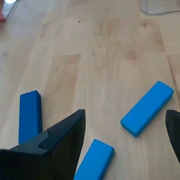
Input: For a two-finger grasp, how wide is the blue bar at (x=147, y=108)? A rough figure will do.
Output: roughly 26 mm
